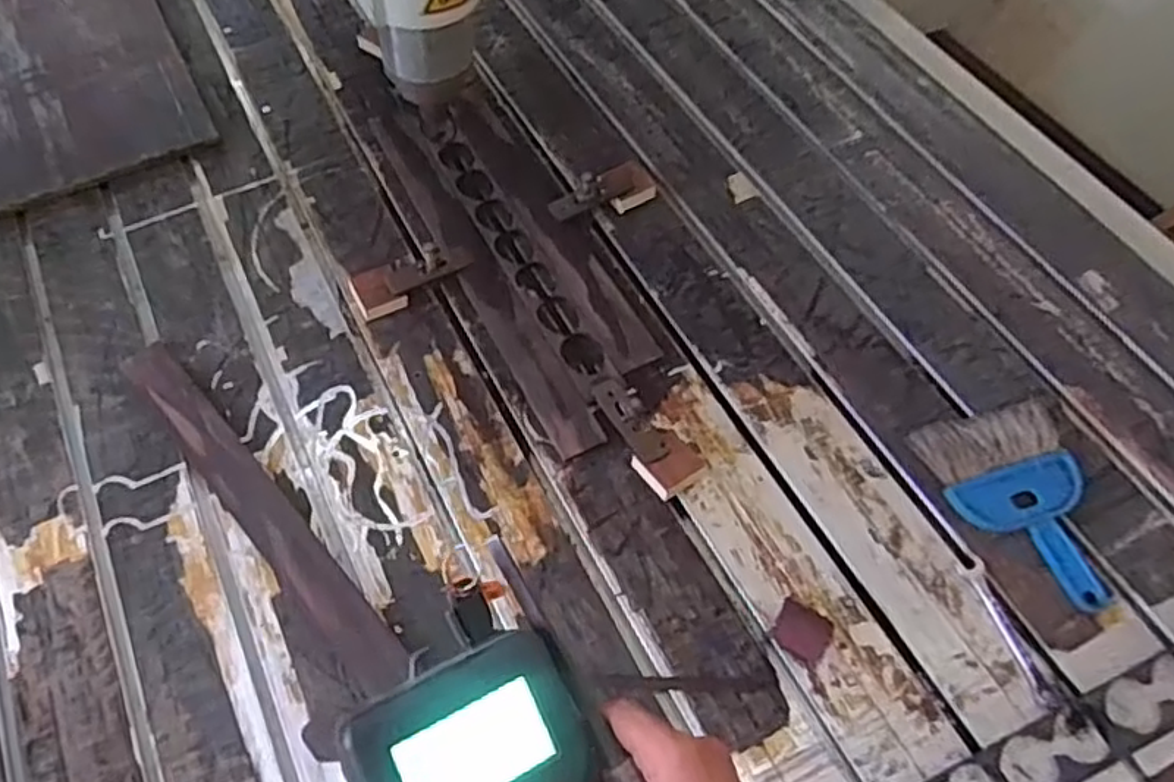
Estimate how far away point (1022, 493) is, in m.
0.733
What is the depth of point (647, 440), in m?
0.780
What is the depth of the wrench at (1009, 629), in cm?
69.7
